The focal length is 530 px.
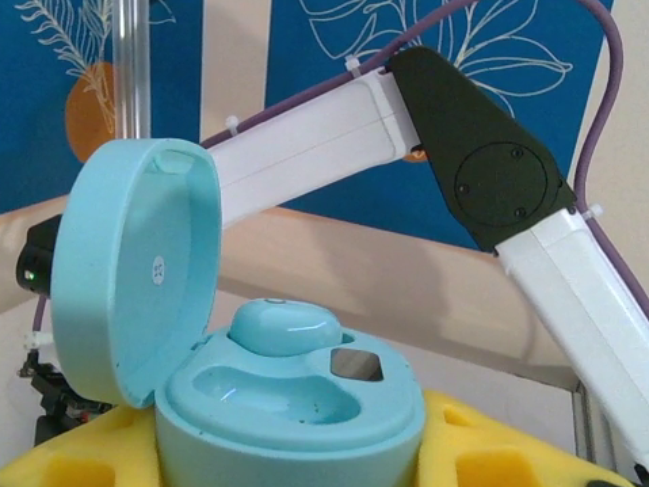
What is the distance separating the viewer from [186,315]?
3.90 inches

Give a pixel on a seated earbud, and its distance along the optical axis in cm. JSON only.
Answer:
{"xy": [283, 324], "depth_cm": 8.9}

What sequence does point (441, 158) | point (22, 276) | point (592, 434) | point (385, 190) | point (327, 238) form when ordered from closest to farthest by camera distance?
point (441, 158) < point (22, 276) < point (592, 434) < point (385, 190) < point (327, 238)

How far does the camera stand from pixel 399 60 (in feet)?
0.990

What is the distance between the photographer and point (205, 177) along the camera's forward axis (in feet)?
0.313

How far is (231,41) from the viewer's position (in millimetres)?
770

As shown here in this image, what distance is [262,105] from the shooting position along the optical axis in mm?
783

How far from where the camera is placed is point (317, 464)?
0.198 ft

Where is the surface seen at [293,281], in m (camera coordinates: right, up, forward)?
(-0.051, -0.060, 0.854)

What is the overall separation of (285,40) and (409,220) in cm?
30.8

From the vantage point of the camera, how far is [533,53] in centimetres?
63.9

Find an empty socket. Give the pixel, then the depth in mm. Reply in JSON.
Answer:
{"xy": [277, 396], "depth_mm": 78}

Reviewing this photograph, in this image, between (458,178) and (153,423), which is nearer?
(153,423)

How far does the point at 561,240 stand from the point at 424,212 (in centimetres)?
41.7

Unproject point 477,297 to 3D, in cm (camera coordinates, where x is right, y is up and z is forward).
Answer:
(20.9, -7.4, 75.2)

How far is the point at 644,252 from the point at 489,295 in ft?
0.613

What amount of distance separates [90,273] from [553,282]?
0.331 m

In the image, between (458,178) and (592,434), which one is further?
(592,434)

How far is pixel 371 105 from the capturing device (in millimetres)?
327

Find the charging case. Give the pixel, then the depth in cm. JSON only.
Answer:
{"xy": [283, 461], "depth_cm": 6.0}
